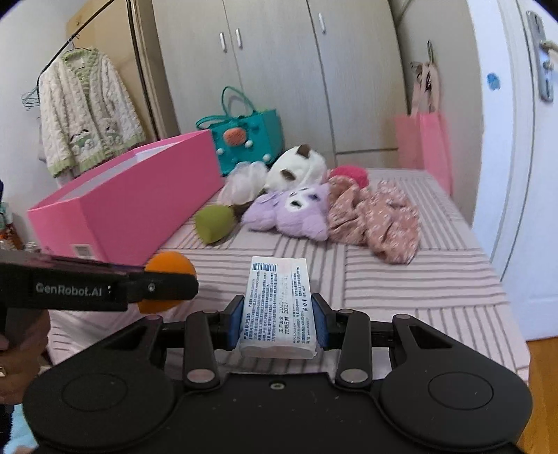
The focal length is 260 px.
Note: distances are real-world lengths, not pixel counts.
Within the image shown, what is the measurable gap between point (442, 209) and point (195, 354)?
0.327 m

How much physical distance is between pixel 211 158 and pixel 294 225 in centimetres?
24.8

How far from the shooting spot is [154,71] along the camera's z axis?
41.82 inches

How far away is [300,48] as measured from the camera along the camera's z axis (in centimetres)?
85.7

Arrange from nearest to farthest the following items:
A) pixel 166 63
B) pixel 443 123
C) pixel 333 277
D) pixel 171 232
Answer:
pixel 333 277, pixel 171 232, pixel 443 123, pixel 166 63

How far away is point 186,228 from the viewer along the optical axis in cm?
34.8

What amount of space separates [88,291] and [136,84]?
4.837 ft

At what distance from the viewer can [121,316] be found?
212 mm

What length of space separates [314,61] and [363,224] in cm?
98.9

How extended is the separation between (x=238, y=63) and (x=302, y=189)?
0.969 m

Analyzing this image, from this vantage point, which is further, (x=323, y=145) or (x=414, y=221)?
(x=323, y=145)

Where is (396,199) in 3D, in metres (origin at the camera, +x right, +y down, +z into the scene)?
(0.122, -0.045, 0.242)

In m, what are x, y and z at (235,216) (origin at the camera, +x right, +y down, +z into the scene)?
(-0.054, -0.034, 0.332)

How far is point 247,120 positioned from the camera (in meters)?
0.886

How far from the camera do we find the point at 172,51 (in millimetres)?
900

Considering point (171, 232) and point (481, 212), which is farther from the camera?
point (481, 212)

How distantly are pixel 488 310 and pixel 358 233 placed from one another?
0.138 metres

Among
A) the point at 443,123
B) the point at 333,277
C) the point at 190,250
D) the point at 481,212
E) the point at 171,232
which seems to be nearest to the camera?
the point at 333,277

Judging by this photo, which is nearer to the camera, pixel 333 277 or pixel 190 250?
pixel 333 277

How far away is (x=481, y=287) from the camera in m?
0.166

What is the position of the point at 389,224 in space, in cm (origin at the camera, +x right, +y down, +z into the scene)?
(10.1, -1.7, 21.9)

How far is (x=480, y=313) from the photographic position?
0.480 feet

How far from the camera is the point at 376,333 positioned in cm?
8.5
